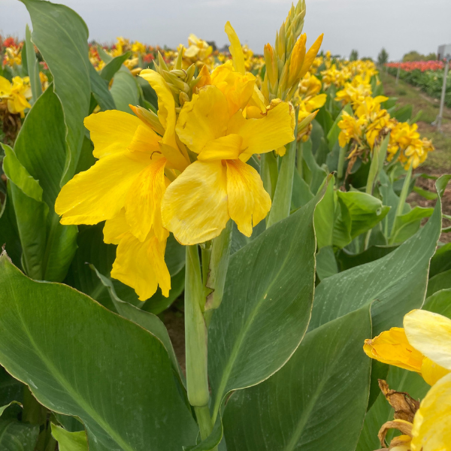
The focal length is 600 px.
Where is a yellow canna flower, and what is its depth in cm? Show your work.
Pixel: (129, 188)
Edges: (125, 283), (143, 71)
Apparent span = √((143 - 125)² + (283 - 71)²) = 213 px
Real span ≈ 13.9 cm
Distance = focal length · real span / apparent span = 600 · 13.9 / 213 = 39.2 cm
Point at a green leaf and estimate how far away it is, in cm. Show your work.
Pixel: (262, 305)
Edges: (215, 418), (321, 192)
Apparent span = √((321 - 215)² + (418 - 192)²) = 250 px
Real span ≈ 21.4 cm
Distance = focal length · real span / apparent span = 600 · 21.4 / 250 = 51.4 cm
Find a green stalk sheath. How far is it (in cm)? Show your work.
Pixel: (195, 332)
Edges: (191, 246), (198, 406)
Apparent span = √((198 - 191)² + (406 - 246)²) = 160 px
Real span ≈ 11.9 cm
Distance = focal length · real span / apparent span = 600 · 11.9 / 160 = 44.6 cm
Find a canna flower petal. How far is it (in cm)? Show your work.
Pixel: (100, 189)
Edges: (61, 219), (147, 154)
Apparent span = √((147 - 61)² + (219 - 154)²) = 108 px
Real span ≈ 7.0 cm
Distance = focal length · real span / apparent span = 600 · 7.0 / 108 = 38.9 cm
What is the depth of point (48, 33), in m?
0.67
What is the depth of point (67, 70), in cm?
67.6
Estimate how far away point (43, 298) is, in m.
0.48
